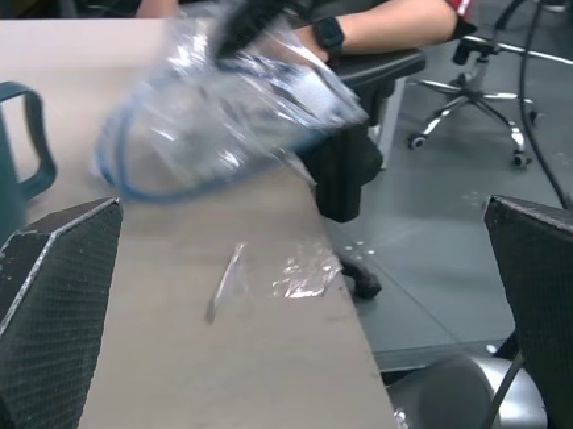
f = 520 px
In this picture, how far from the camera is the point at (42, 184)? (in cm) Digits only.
31.5

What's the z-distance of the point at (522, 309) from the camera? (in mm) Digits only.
90

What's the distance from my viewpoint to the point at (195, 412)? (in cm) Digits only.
22.3

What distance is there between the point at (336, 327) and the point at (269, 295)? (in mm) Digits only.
39

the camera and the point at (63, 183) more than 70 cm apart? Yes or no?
no

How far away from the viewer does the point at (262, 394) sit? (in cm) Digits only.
23.3

